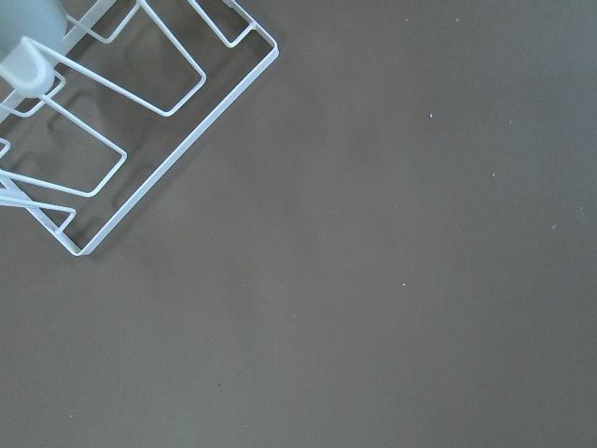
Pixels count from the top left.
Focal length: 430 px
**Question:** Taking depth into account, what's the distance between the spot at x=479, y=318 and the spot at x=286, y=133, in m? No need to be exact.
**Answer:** About 0.21m.

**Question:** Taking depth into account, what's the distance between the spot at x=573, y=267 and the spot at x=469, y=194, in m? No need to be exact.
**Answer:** About 0.10m.

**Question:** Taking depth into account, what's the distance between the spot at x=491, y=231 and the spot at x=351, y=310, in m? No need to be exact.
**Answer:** About 0.12m.

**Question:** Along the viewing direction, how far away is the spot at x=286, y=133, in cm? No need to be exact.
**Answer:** About 34cm.

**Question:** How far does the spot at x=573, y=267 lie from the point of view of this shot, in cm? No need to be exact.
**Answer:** About 33cm.

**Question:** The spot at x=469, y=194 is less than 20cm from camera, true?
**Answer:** No.

